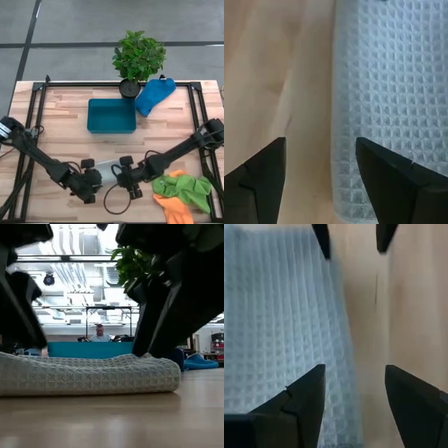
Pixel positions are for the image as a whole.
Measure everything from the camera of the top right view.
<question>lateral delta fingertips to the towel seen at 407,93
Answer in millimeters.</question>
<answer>62 millimeters right.</answer>
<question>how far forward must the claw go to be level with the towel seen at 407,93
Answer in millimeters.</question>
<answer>46 millimeters.</answer>
